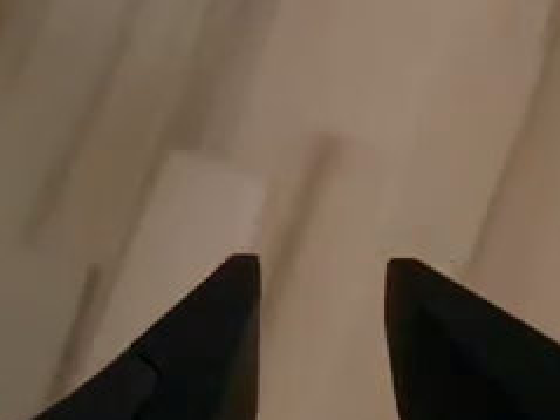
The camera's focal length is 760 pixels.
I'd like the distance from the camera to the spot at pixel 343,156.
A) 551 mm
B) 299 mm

B

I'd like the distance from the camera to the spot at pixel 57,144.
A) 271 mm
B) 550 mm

A

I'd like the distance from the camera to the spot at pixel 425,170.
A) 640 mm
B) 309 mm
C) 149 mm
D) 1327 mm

B

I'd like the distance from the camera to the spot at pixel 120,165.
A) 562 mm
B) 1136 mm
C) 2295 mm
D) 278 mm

D

